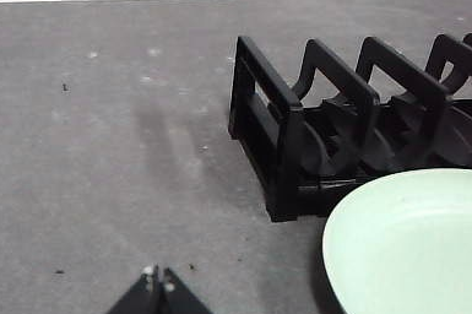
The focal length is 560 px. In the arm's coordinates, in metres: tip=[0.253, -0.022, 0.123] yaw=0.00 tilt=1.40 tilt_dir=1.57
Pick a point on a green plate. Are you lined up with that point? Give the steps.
Green plate: at (434, 250)
Going straight down, the gripper lands: below the image
Gap right in the image ≈ 0.158 m
Gap up in the image ≈ 0.153 m
Image right, in the arm's axes = (cos(yaw), sin(yaw)) = (cos(0.00), sin(0.00)) = (1.000, 0.000)
Image up, in the arm's axes = (-sin(yaw), cos(yaw)) = (0.000, 1.000)
Move = gap right × image right + gap up × image up = 0.158 × (1.000, 0.000) + 0.153 × (0.000, 1.000) = (0.158, 0.153) m
Target = tip + move = (0.253, -0.022) + (0.158, 0.153) = (0.411, 0.131) m
Distance to move = √(0.158² + 0.153²) = 0.220 m
Lined up (within 0.02 m)? 0.220 ≥ 0.02, so no
